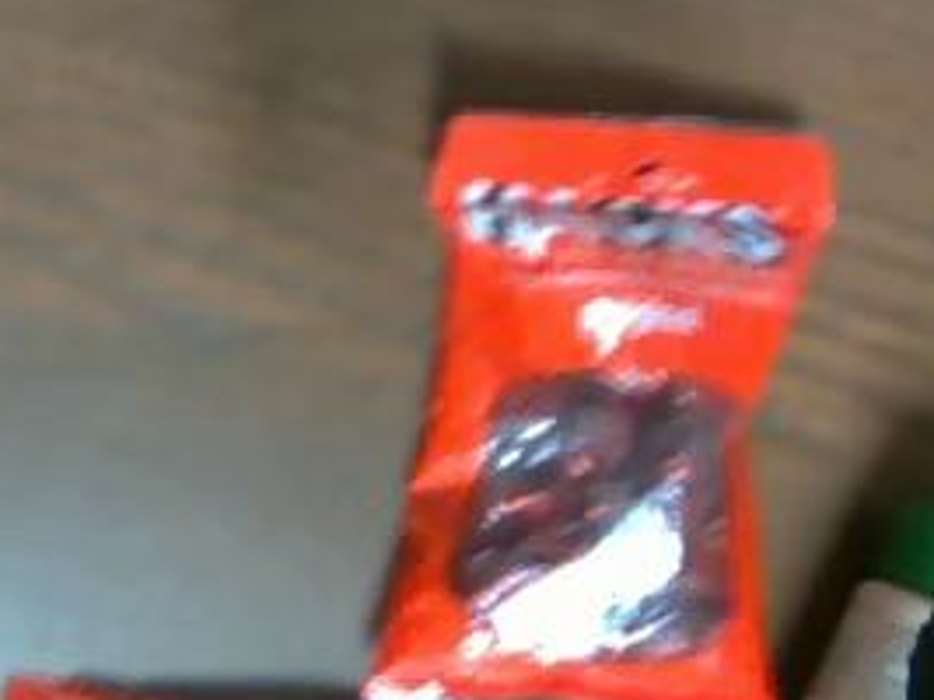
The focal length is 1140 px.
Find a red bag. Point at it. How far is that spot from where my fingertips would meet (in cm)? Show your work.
Where the fingertips would meet: pixel (414, 644), depth: about 9.5 cm
Red bag: pixel (638, 225), depth: about 30.0 cm
Forward = object depth - fingertip depth = 30.0 - 9.5 = 20.5 cm
Right of the fingertips: about 5.7 cm
Down from the fingertips: about -3.8 cm
Total distance = sqrt(forward^2 + right^2 + down^2) = sqrt(20.5^2 + 5.7^2 + (-3.8)^2) = 21.6 cm
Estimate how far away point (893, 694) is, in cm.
28.3
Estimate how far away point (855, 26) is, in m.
0.35
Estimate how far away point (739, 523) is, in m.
0.30
